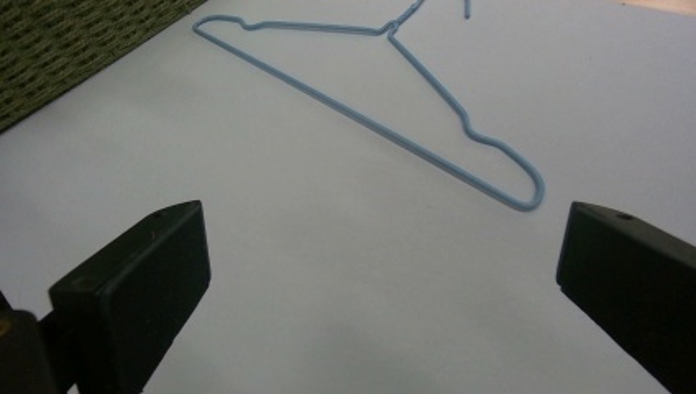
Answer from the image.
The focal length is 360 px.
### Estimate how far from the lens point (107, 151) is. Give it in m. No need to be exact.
0.31 meters

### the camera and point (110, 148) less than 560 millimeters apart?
Yes

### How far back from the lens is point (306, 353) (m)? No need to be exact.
0.20 meters

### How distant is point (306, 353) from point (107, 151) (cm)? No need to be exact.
25 centimeters

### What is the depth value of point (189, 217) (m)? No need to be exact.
0.08 meters

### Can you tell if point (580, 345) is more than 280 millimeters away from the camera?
No

